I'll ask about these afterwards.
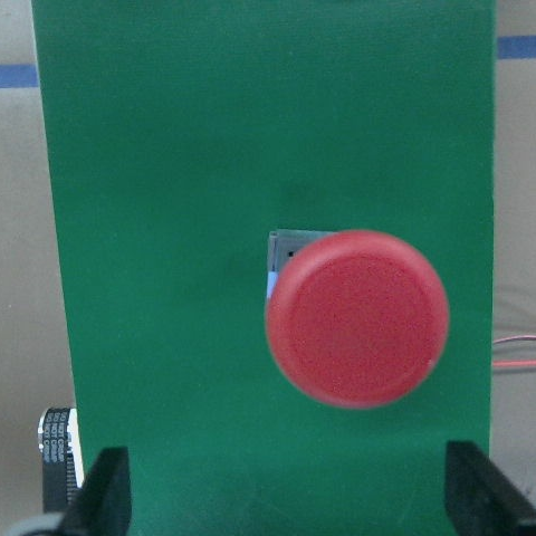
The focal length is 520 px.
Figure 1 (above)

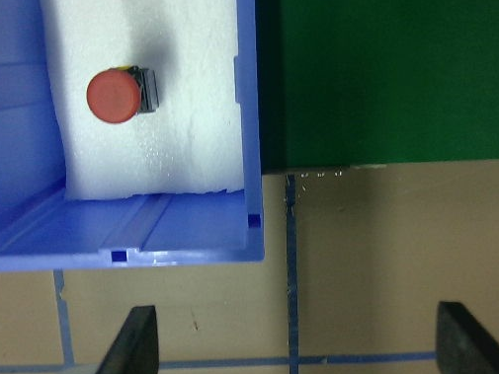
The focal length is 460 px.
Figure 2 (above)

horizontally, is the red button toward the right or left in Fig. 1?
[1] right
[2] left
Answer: 1
